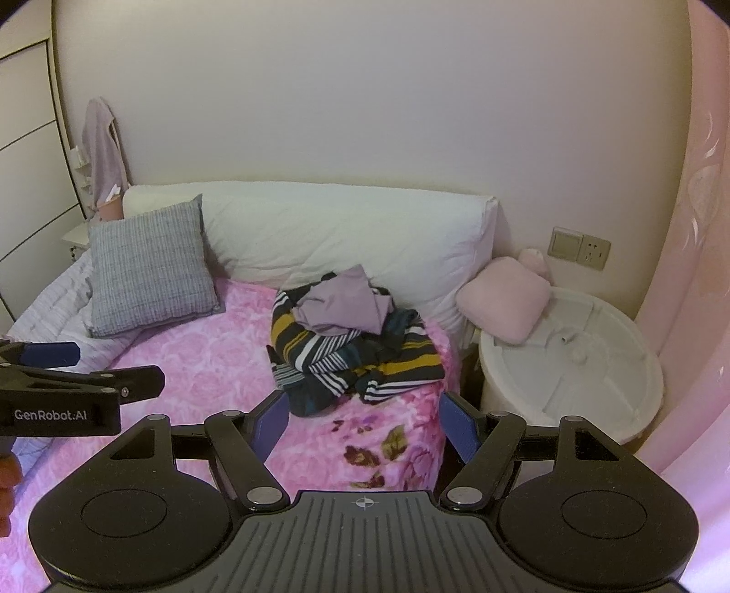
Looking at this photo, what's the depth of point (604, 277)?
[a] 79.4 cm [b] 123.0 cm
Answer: [a] 79.4 cm
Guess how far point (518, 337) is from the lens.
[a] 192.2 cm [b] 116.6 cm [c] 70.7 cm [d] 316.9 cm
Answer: [c] 70.7 cm
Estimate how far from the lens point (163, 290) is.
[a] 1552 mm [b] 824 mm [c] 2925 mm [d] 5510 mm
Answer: [b] 824 mm
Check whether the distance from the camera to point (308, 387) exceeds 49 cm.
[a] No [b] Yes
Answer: [b] Yes
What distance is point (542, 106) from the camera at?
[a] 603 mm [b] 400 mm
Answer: [a] 603 mm
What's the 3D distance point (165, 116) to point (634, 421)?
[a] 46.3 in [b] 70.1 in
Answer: [b] 70.1 in
